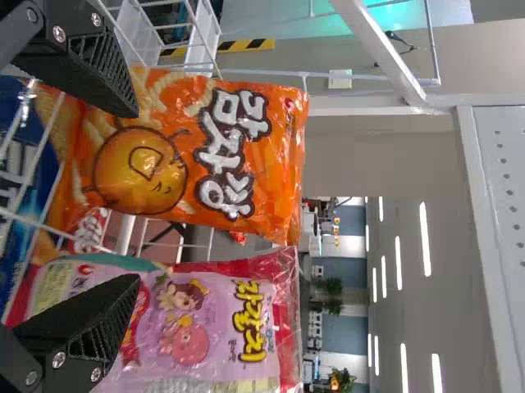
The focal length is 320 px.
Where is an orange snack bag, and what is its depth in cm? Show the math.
Location: (210, 155)
Opposite edges: (75, 146), (302, 162)
Apparent size = sqrt((302 - 75)^2 + (162 - 146)^2) = 228 px
True size: about 20.3 cm
Distance = focal length * true size / apparent size = 320 * 20.3 / 228 = 28.5 cm
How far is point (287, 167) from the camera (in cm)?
30.8
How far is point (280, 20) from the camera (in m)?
1.863
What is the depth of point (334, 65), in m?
1.720
